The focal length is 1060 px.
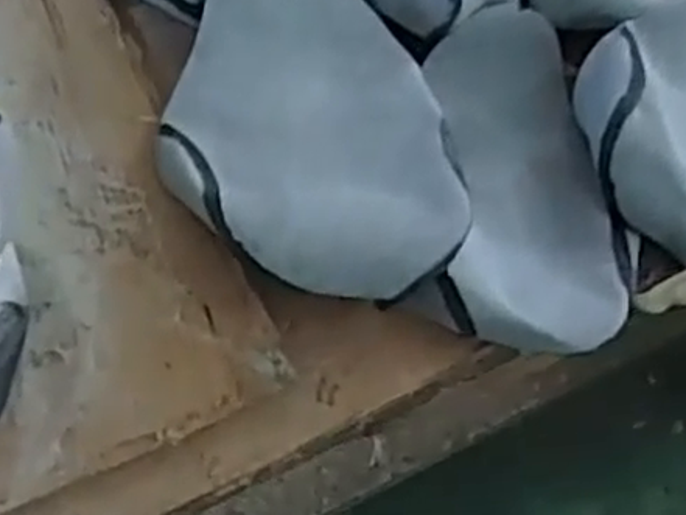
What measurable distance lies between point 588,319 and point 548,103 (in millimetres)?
200

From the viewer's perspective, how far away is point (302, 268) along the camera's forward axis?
68.3cm

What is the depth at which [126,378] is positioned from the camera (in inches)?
26.88

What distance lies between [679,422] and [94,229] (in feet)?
3.760

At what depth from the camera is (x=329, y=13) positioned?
0.799 m

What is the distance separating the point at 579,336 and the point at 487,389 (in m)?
0.643

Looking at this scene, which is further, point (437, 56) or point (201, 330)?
point (437, 56)

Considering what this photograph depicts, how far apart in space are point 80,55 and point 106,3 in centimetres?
5.4

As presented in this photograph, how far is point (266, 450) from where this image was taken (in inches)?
28.03

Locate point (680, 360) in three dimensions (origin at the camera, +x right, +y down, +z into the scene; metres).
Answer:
(0.501, 0.157, 1.644)

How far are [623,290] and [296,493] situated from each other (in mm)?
637

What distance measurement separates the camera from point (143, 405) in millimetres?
676

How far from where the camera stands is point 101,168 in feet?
2.449

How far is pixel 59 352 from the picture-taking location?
683mm

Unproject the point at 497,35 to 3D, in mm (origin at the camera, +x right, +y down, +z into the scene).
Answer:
(118, -173, 872)

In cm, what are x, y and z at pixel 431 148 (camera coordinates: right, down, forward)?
(6.1, -7.5, 76.4)

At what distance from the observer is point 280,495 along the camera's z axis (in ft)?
4.277

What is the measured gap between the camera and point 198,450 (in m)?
0.697

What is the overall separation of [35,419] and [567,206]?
1.404 ft

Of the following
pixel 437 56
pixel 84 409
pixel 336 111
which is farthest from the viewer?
pixel 437 56

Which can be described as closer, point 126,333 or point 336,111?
point 126,333

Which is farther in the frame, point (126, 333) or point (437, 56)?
point (437, 56)

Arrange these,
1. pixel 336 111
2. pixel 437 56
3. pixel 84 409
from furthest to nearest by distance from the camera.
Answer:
pixel 437 56, pixel 336 111, pixel 84 409
